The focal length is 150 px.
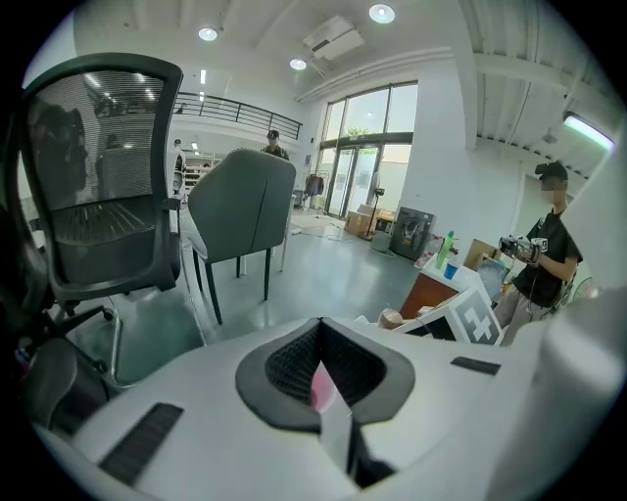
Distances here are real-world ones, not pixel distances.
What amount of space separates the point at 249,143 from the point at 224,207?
15.710 feet

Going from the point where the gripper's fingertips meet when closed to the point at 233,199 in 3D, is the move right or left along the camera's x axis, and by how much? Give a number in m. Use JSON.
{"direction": "left", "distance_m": 0.272}

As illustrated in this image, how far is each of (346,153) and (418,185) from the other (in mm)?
2333

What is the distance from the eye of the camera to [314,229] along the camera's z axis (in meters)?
2.792

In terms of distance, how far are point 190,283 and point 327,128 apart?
5443 millimetres

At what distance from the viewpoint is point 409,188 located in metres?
2.656

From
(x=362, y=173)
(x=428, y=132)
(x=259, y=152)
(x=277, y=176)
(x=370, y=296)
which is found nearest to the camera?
(x=259, y=152)

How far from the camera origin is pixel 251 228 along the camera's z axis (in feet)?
1.811

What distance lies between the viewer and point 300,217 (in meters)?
3.526

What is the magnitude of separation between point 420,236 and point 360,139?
3.110 m

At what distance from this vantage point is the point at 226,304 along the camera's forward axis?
787 mm

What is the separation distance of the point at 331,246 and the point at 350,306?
3.935 feet

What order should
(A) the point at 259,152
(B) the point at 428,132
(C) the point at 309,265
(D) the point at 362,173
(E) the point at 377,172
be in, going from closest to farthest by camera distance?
(A) the point at 259,152
(C) the point at 309,265
(B) the point at 428,132
(E) the point at 377,172
(D) the point at 362,173

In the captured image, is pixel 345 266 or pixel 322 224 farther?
pixel 322 224

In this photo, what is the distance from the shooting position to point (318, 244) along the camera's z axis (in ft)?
6.815

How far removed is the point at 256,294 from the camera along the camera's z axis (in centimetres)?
93.7

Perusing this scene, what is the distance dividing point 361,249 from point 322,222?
1.507 m

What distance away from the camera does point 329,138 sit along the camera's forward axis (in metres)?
4.102

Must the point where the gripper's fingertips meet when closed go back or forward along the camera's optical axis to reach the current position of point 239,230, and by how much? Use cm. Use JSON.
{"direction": "forward", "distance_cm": 40.4}

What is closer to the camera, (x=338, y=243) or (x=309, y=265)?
(x=309, y=265)

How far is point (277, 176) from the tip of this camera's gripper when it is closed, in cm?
53.7

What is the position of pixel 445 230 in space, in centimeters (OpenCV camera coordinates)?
(248.4, -32.7, 225.9)

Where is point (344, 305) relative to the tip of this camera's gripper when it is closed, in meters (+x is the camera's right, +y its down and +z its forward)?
(0.204, 0.362, 0.888)

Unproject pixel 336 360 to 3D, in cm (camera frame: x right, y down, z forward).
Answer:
(1.4, 7.5, 8.3)

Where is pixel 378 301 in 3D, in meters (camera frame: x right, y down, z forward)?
(0.513, 0.437, 1.089)

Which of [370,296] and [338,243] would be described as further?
[338,243]

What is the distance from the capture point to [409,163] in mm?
2558
